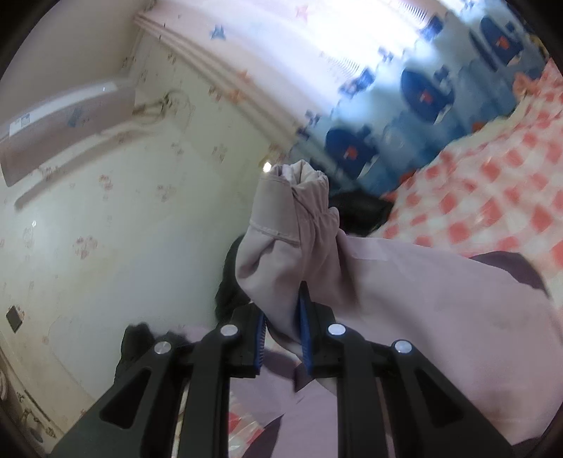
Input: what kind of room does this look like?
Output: it looks like a bedroom, seen at a tilted angle.
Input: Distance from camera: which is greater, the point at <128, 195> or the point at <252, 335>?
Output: The point at <128, 195>.
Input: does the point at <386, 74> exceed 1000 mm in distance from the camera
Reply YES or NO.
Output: NO.
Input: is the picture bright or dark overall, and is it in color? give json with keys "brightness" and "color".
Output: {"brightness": "bright", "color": true}
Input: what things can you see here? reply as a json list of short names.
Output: ["pale pinkish cloth", "black gripper fingers", "red and white checked fabric", "blue patterned fabric", "white patterned wall", "long white box-like fixture"]
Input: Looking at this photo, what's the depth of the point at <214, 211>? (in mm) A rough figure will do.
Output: 1150 mm.
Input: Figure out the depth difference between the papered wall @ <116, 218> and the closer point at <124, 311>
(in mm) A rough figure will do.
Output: 126 mm.
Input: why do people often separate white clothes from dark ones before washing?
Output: because dye from the dark clothes can run and stain the white ones.
